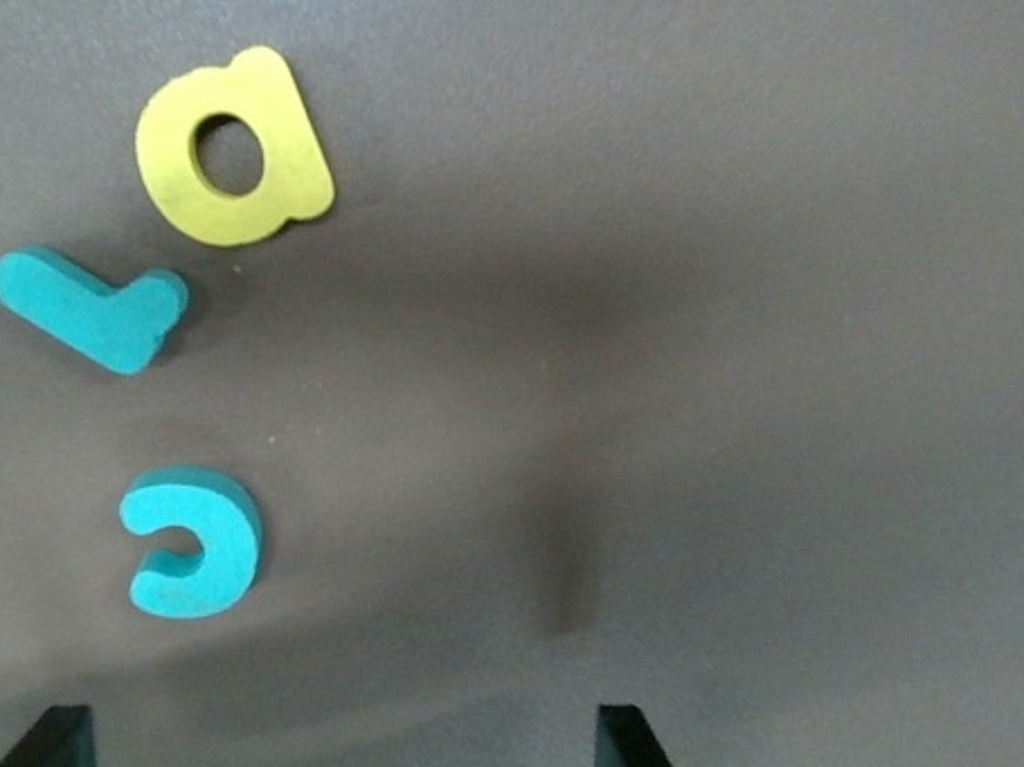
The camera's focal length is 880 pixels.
Please report the distance between the lens and the yellow letter. Round it.
Answer:
12 centimeters
Check whether the width of the yellow letter is under 1 centimeter. True or false?
Answer:
False
